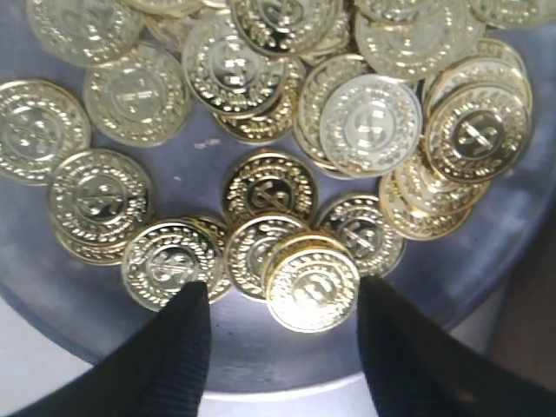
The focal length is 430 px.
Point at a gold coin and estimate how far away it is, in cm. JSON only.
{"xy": [415, 225], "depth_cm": 15.1}
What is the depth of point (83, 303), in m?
0.15
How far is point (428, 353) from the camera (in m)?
0.08
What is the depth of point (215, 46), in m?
0.14
